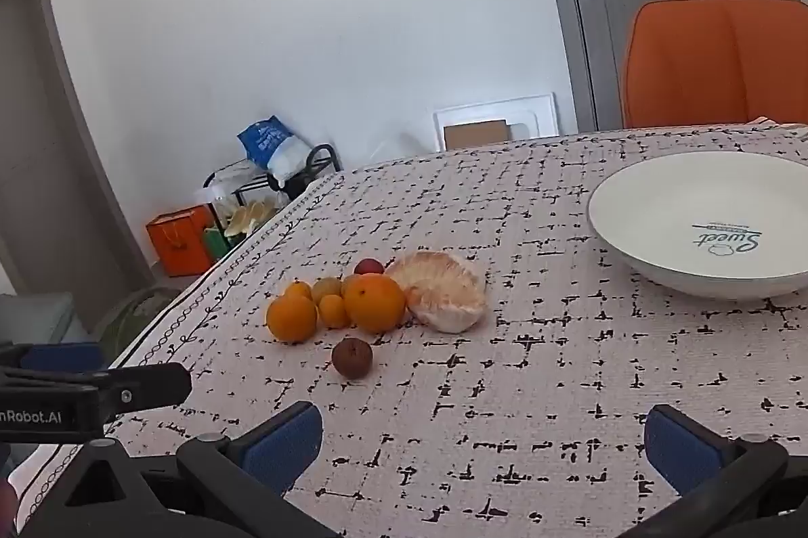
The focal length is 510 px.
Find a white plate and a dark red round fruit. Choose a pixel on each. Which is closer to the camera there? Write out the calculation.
White plate: pixel (731, 225), depth ≈ 35.8 cm
Dark red round fruit: pixel (351, 356), depth ≈ 30.3 cm
Compare the depths: 30.3 < 35.8
Closer to the camera: dark red round fruit
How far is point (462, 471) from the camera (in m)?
0.233
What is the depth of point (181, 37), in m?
1.824
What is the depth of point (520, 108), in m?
1.775
